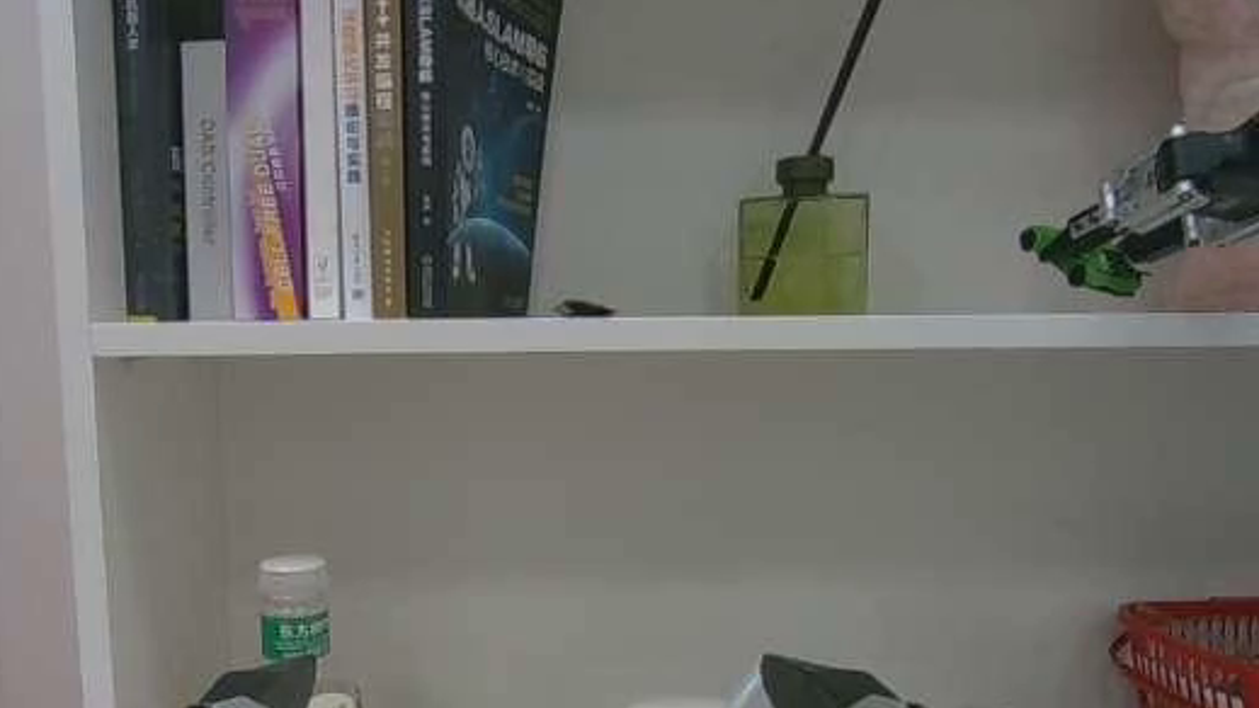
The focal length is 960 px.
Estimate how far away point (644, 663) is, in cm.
78.9
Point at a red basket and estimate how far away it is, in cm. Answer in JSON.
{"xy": [1192, 658], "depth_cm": 67.2}
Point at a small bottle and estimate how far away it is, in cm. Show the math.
Position in the image: (813, 277)
Endpoints: (741, 235), (867, 235)
Span in pixels = 867 - 741 = 126 px
Real span ≈ 8.7 cm
Distance = focal length × real span / span in pixels = 960 × 8.7 / 126 = 66.3 cm
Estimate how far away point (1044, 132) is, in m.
0.740
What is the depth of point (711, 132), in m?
0.738
